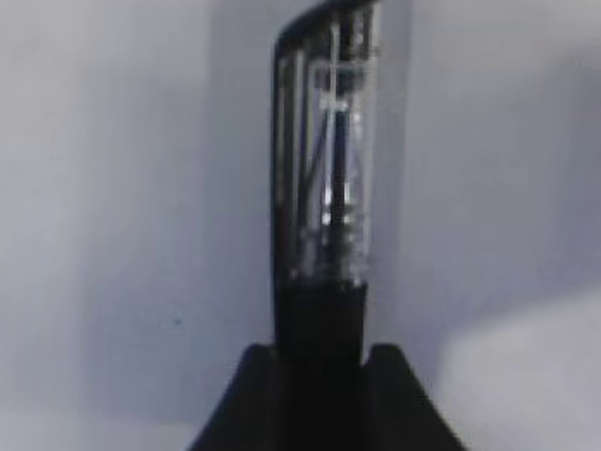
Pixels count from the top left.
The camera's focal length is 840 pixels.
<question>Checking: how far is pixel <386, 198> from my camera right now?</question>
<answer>I'd estimate 0.124 m.</answer>
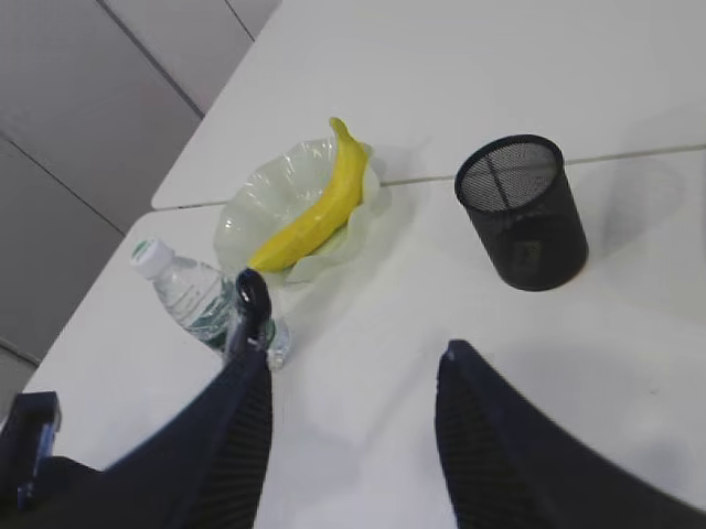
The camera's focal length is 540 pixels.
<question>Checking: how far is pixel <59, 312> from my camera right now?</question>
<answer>I'd estimate 1.353 m.</answer>
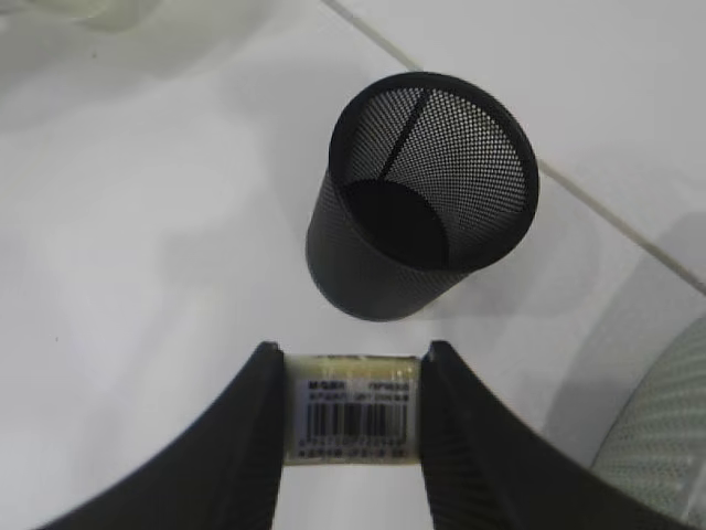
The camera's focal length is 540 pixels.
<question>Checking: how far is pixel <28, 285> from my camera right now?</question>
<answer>I'd estimate 0.264 m.</answer>
